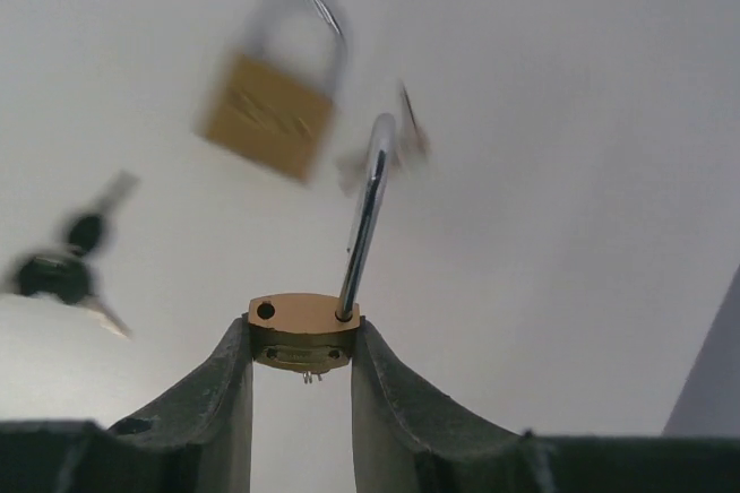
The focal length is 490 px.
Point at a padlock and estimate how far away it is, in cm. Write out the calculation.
Location: (269, 119)
Endpoints: (236, 59), (333, 100)
Span in the image = √((333 − 236)² + (100 − 59)²) = 105 px
Physical span ≈ 6.1 cm
Depth = focal length × physical span ÷ span in the image = 490 × 6.1 ÷ 105 = 28.5 cm
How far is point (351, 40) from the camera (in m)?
0.298
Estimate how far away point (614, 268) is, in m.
0.379
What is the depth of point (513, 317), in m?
0.358
